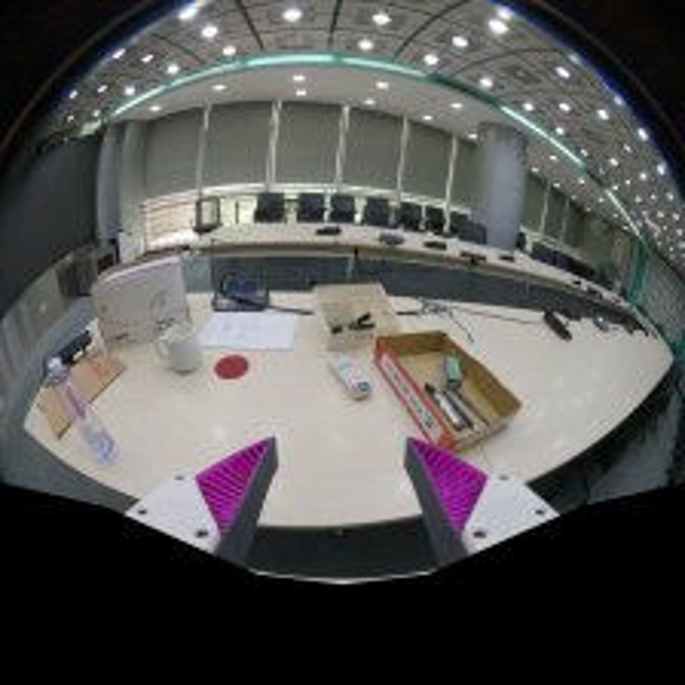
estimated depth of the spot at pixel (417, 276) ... 257.3 centimetres.
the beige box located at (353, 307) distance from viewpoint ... 78.3 centimetres.
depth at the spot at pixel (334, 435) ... 49.2 centimetres.
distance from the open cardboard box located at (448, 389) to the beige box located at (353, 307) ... 35.8 centimetres.
